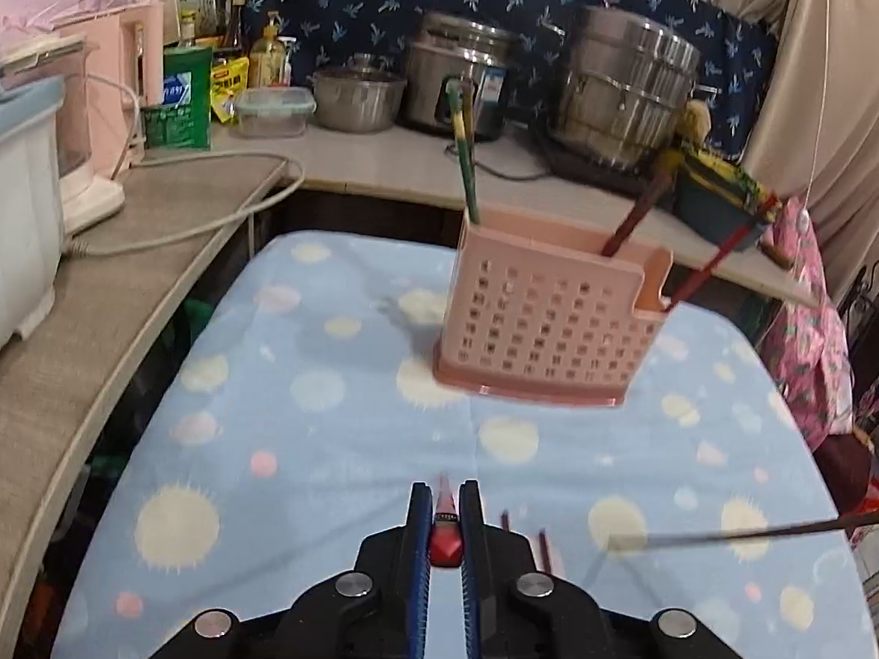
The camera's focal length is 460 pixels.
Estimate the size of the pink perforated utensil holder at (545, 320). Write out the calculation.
Real size ≈ 15.7 cm
Opposite edges: (535, 400), (573, 222)
Apparent size = √((573 − 535)² + (400 − 222)²) = 182 px
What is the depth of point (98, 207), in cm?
36.7
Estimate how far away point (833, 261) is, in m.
1.03
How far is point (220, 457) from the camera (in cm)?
30.1
